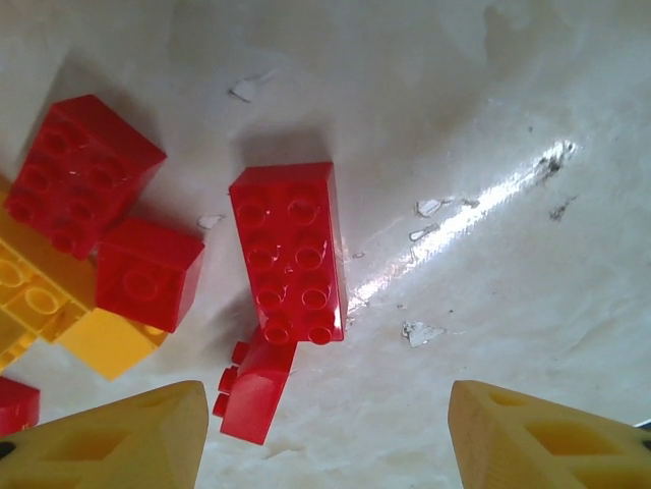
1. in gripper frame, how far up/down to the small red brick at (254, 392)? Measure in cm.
4.2 cm down.
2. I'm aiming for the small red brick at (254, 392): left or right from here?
Left.
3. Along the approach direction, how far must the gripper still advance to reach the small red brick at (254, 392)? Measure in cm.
4.4 cm.
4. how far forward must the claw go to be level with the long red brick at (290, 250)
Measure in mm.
51 mm.
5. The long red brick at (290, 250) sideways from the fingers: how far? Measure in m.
0.012 m left.
